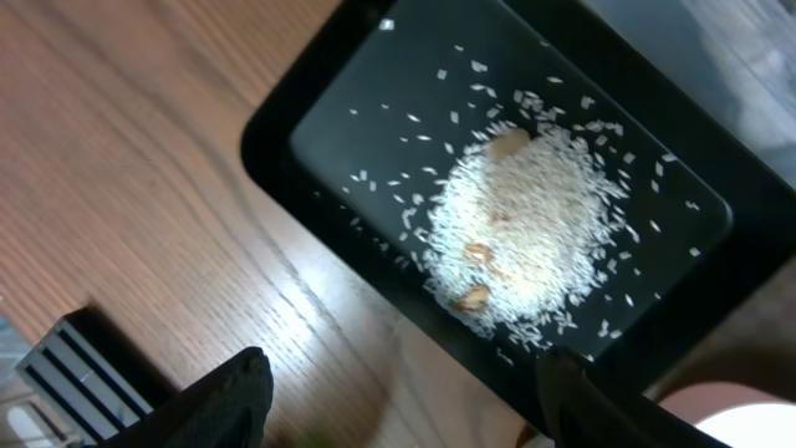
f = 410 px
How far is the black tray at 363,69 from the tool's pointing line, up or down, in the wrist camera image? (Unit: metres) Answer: 0.048 m up.
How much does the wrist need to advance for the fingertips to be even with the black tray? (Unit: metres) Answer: 0.203 m.
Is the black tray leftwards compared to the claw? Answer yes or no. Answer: Yes.
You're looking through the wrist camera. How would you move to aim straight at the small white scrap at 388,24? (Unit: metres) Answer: 0.008 m left; 0.074 m up.
